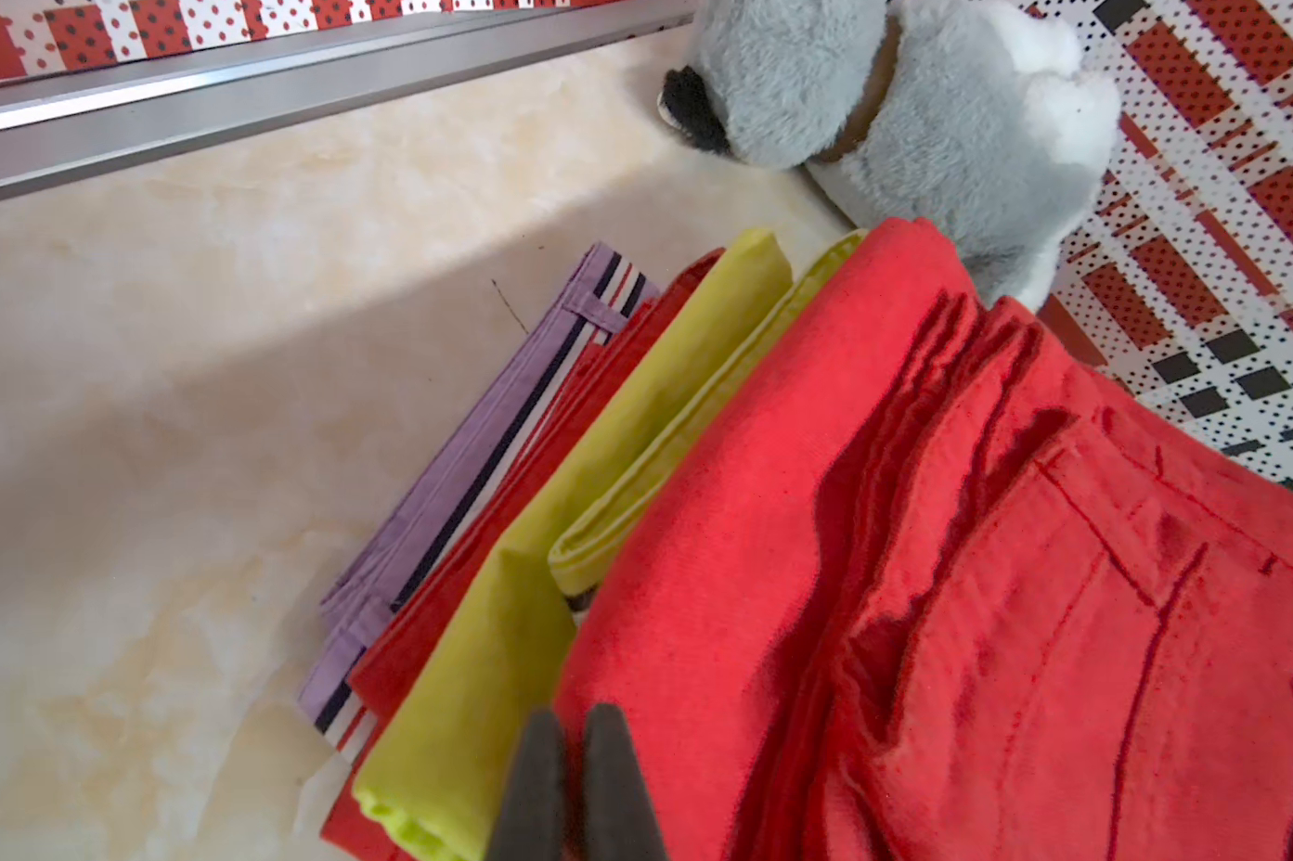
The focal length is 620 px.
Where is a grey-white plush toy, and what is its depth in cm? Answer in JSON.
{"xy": [934, 104], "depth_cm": 32.5}
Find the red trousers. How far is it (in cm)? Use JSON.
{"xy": [1020, 684], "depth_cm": 15.7}
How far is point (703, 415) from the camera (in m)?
0.201
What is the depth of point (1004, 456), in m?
0.201
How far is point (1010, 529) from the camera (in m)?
0.182
